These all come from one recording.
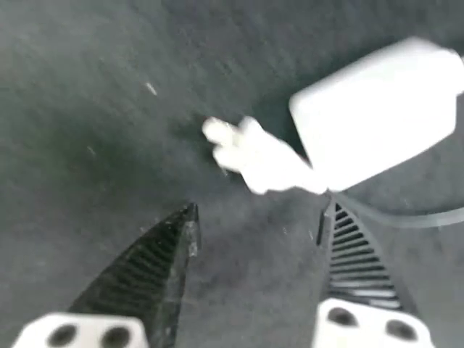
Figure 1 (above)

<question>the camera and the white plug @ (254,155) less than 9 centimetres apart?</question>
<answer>No.</answer>
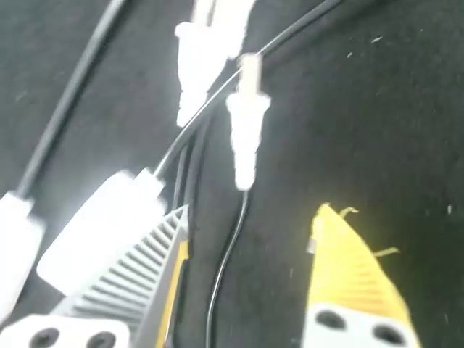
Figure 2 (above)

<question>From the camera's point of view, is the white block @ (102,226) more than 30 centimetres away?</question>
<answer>No.</answer>
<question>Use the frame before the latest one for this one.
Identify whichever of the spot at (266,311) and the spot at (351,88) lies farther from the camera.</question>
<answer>The spot at (266,311).</answer>
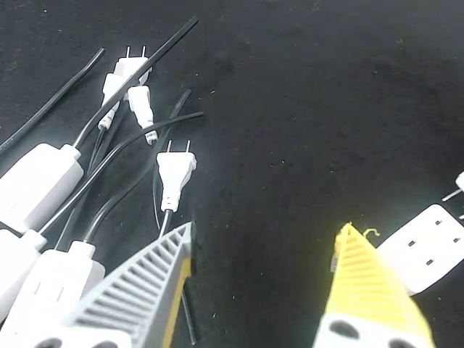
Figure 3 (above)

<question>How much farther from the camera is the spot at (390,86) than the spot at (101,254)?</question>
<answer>8.8 centimetres.</answer>
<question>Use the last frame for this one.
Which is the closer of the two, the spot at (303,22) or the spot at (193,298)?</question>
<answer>The spot at (193,298).</answer>
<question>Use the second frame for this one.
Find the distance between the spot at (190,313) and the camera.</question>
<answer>15.4 centimetres.</answer>
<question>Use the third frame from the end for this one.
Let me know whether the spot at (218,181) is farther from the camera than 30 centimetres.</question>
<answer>No.</answer>
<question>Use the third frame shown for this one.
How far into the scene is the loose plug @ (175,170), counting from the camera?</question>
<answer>20.8 centimetres.</answer>
